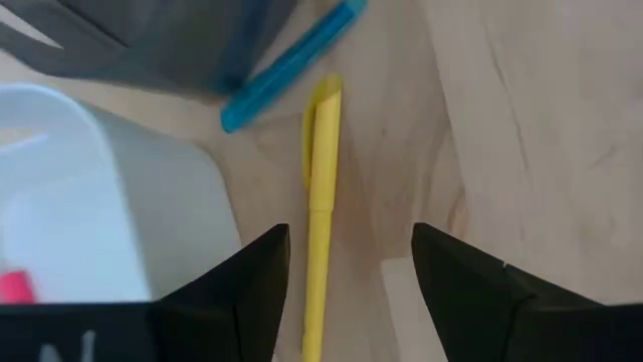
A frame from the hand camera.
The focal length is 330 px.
1. If the white tray at <100, 201> must end up exactly halfway across the photo, which way does it travel, right or left?
right
2. I want a half-size crop that excludes the part of the dark grey tray at <151, 40>. Which half do I discard, left or right?
left
